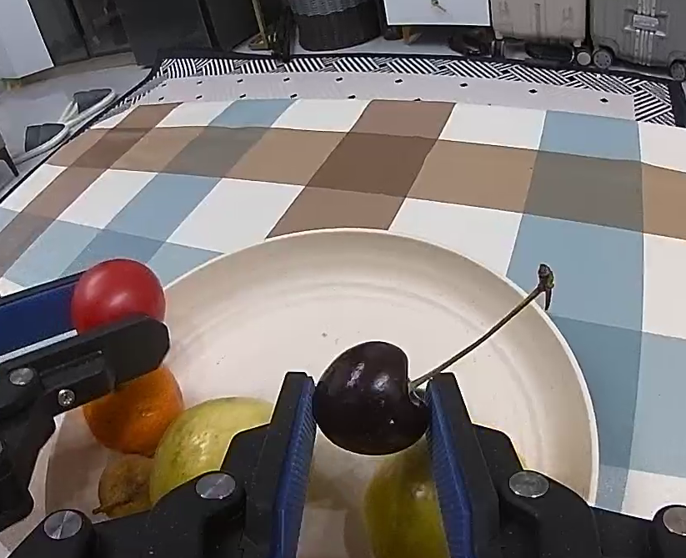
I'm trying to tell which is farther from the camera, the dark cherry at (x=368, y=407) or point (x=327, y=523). point (x=327, y=523)
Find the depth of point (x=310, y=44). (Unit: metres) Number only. 1.914
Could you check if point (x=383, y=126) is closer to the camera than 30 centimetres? no
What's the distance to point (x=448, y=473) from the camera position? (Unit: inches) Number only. 3.5
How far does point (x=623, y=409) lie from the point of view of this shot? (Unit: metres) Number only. 0.181
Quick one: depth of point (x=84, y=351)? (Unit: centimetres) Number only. 12.8
